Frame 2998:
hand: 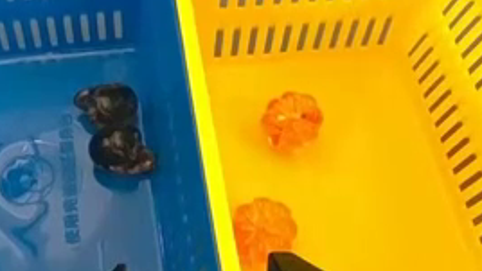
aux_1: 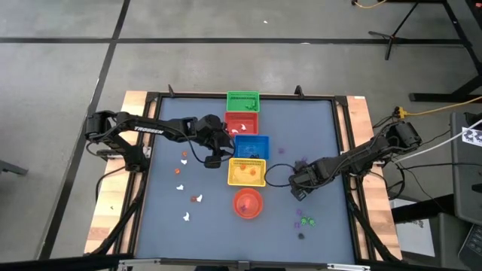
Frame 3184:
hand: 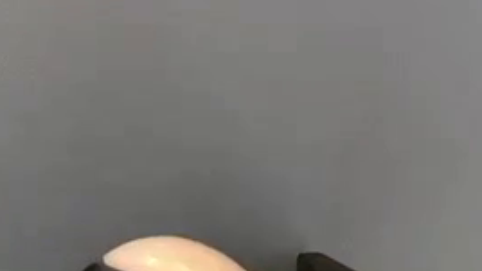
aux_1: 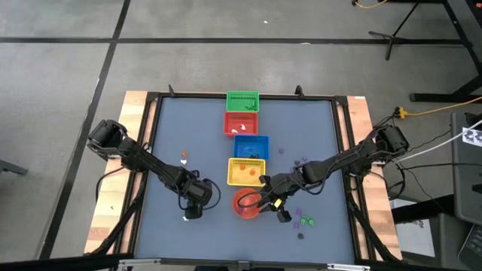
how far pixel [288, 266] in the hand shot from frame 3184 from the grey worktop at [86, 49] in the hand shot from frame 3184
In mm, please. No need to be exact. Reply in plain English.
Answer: The real-world distance between pixel [288, 266] in the hand shot from frame 3184 and the grey worktop at [86, 49] in the hand shot from frame 3184 is approximately 54 millimetres.
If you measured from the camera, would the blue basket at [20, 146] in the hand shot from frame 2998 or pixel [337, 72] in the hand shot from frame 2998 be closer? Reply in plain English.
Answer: The blue basket at [20, 146] in the hand shot from frame 2998 and pixel [337, 72] in the hand shot from frame 2998 differ in depth, and the closer of them is the blue basket at [20, 146] in the hand shot from frame 2998.
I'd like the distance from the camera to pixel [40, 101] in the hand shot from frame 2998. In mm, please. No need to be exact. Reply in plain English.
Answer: The camera is separated from pixel [40, 101] in the hand shot from frame 2998 by 235 millimetres.
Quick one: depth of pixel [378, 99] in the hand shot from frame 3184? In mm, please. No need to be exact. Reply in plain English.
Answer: The distance between the lens and pixel [378, 99] in the hand shot from frame 3184 is 111 millimetres.
